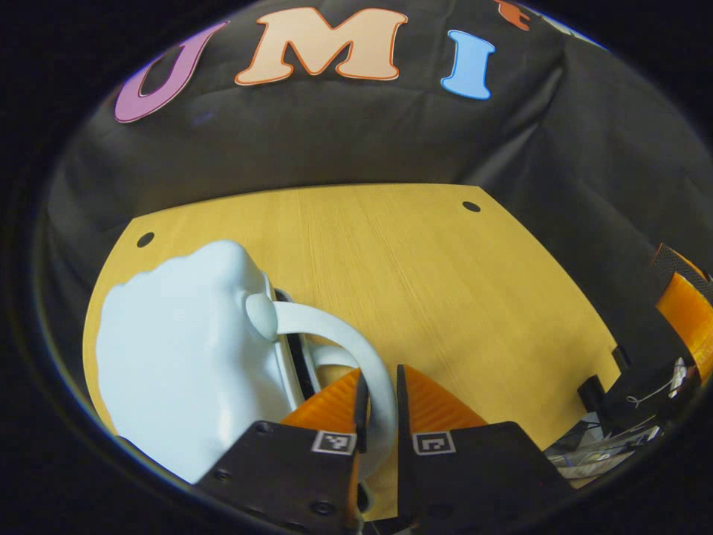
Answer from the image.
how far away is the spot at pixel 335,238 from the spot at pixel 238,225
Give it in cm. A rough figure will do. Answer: 22 cm.
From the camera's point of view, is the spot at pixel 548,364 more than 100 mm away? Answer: Yes.
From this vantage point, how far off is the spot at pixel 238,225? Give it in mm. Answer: 456 mm.
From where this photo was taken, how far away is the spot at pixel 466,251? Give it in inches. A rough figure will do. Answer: 18 in.
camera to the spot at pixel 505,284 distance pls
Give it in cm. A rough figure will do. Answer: 39 cm.
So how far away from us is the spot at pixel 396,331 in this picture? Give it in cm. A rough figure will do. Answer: 31 cm.
